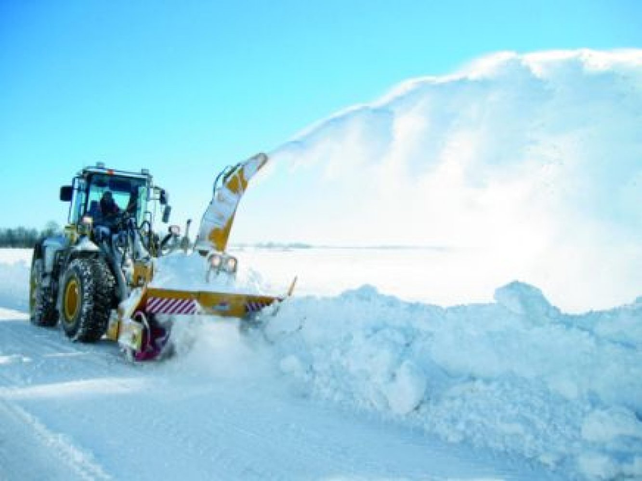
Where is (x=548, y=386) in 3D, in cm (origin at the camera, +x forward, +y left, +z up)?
(402, -174, -112)

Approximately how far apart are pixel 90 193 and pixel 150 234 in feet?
4.14

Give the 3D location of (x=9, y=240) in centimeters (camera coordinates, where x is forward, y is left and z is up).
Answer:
(5369, 3181, 2)

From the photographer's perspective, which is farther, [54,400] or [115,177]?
[115,177]

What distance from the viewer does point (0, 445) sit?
3.38 meters

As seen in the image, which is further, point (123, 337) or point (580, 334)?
point (123, 337)

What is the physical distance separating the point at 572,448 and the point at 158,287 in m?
4.25

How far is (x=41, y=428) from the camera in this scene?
3.68 m

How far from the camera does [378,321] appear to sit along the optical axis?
18.0 feet

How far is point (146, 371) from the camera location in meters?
5.55

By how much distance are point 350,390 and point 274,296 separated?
7.34 feet

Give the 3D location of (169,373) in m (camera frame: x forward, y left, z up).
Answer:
(5.44, 1.57, -1.38)

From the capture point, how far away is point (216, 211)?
698cm

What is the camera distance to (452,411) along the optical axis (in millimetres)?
4113

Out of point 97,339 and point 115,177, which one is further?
point 115,177

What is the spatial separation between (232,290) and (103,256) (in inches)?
90.9

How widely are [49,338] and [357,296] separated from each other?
434cm

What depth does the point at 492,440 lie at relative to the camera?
3.74m

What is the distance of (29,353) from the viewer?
20.5 ft

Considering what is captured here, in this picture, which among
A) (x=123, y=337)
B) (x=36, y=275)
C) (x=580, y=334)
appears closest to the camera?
(x=580, y=334)

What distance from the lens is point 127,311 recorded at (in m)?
5.96

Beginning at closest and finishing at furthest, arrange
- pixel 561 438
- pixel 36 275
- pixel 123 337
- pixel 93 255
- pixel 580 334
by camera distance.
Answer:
pixel 561 438
pixel 580 334
pixel 123 337
pixel 93 255
pixel 36 275

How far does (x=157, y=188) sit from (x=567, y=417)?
6.75 m
